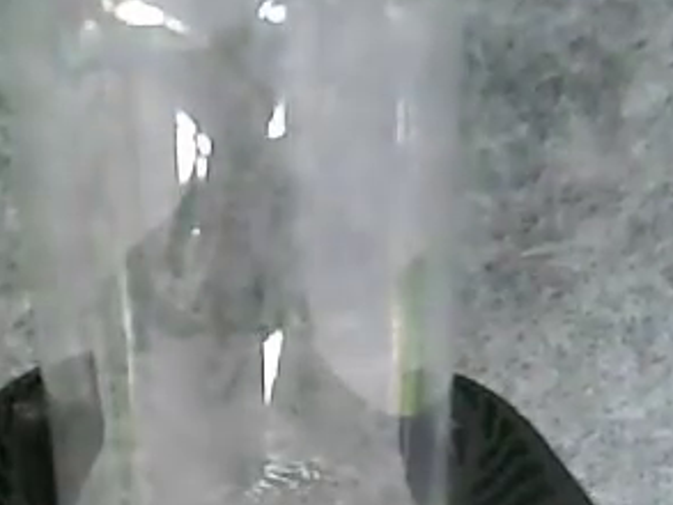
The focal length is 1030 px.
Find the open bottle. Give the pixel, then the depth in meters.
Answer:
[240, 141], 0.119 meters

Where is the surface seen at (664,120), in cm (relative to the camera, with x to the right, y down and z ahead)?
(4.3, -1.7, 13.7)

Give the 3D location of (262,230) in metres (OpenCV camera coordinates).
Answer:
(-0.009, -0.003, 0.123)

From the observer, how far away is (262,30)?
0.116 m

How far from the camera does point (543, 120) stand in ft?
0.440

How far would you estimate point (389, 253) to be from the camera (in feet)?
0.428

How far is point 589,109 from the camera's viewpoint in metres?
0.135

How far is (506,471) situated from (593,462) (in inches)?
1.83

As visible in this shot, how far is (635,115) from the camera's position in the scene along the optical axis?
13.6cm

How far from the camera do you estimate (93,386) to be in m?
0.125

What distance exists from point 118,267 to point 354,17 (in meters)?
0.041

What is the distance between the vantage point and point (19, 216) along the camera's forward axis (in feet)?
0.406

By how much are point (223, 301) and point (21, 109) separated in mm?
33

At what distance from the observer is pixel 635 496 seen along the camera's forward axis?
156mm
